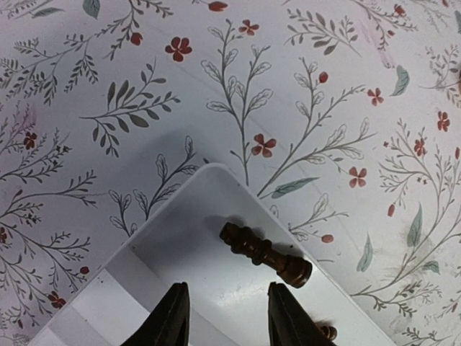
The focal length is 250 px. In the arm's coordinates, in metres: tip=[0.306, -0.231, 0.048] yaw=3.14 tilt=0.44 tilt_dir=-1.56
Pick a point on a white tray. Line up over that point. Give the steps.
White tray: at (178, 246)
Going straight down, the gripper lands at: (229, 257)
Error right in the picture ≈ -0.031 m
Error up in the picture ≈ 0.006 m
Picture right, in the arm's axes = (cos(yaw), sin(yaw)) = (cos(3.14), sin(3.14)) = (-1.000, 0.002)
Picture up, in the arm's axes = (-sin(yaw), cos(yaw)) = (-0.002, -1.000)
Move = error right × picture right + error up × picture up = -0.031 × (-1.000, 0.002) + 0.006 × (-0.002, -1.000) = (0.031, -0.006) m
New position = tip + move = (0.306, -0.231) + (0.031, -0.006) = (0.337, -0.237) m
Length of the move = √(0.031² + (-0.006)²) = 0.032 m
Lined up already (within 0.02 m)? 0.032 ≥ 0.02, so no
